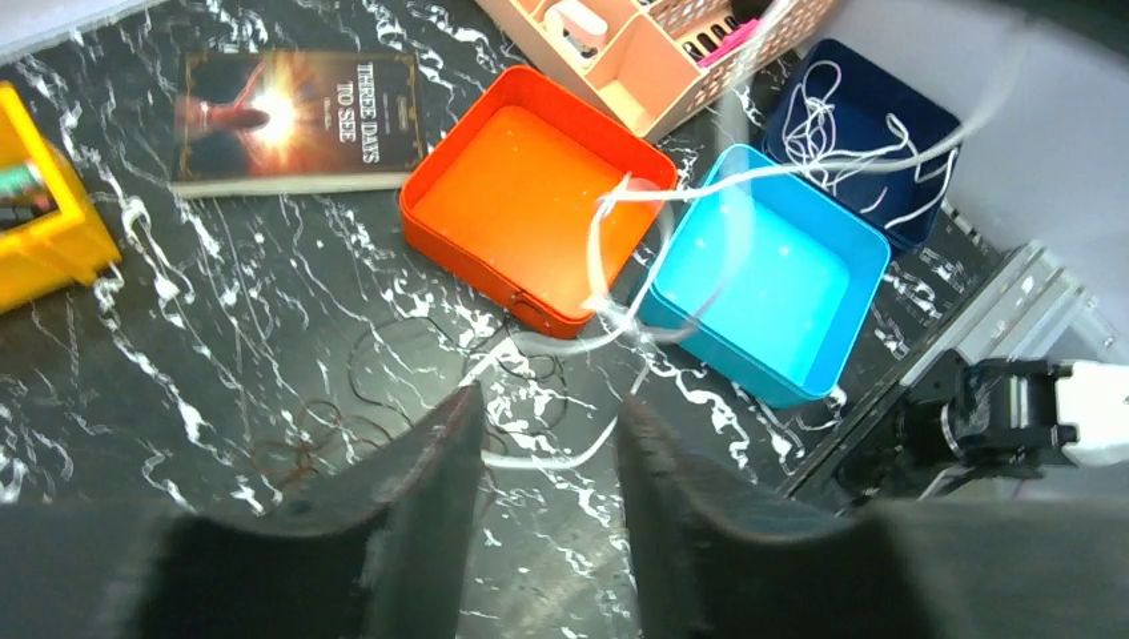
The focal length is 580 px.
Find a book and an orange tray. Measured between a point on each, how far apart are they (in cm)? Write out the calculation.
Book: pixel (296, 119), depth: about 50.6 cm
Orange tray: pixel (534, 153), depth: about 55.2 cm
Offset in the image plane: about 21.0 cm
Depth offset = 55.2 - 50.6 = 4.6 cm
Distance = sqrt(offset in the image plane^2 + depth offset^2) = sqrt(21.0^2 + 4.6^2) = 21.5 cm
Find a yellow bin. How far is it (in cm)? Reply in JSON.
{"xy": [56, 249], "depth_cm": 39.2}
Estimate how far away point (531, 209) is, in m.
0.53
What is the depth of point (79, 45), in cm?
50.0
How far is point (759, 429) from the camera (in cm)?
51.8
